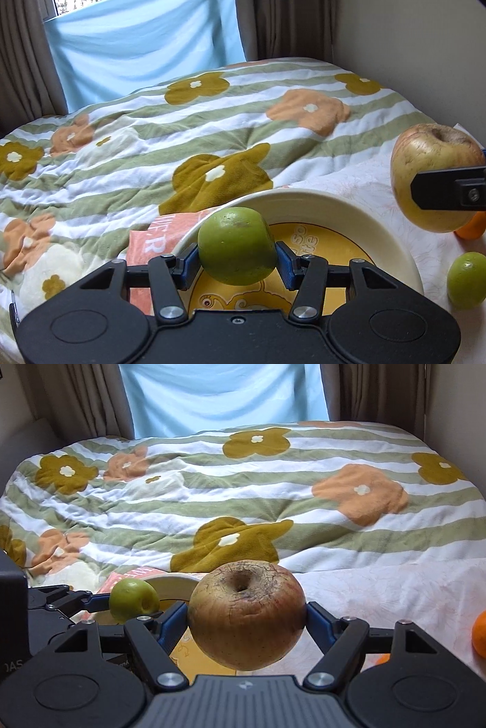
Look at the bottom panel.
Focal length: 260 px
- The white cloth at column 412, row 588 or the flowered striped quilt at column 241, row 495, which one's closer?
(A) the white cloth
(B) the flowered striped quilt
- (A) the white cloth
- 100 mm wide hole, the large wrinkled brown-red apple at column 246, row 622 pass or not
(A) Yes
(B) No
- (A) Yes
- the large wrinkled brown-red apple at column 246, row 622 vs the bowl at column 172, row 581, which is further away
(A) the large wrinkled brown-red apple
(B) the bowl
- (B) the bowl
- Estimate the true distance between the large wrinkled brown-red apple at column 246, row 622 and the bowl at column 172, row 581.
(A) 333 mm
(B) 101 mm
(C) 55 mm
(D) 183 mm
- (D) 183 mm
